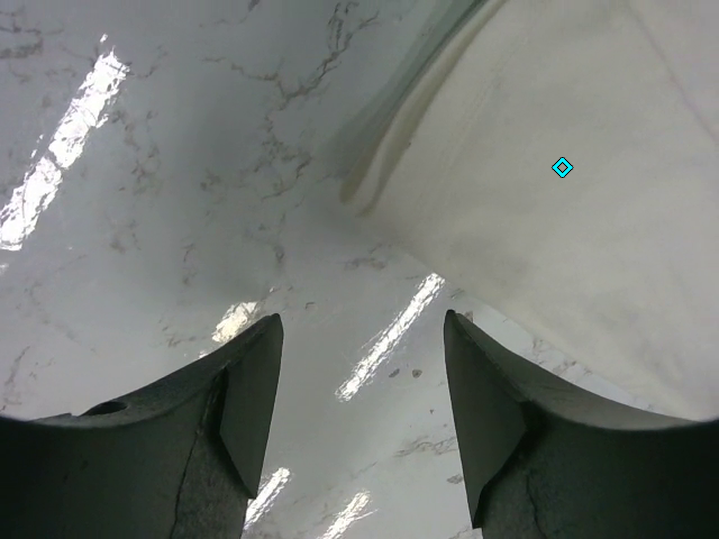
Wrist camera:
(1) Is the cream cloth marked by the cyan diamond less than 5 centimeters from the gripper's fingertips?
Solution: No
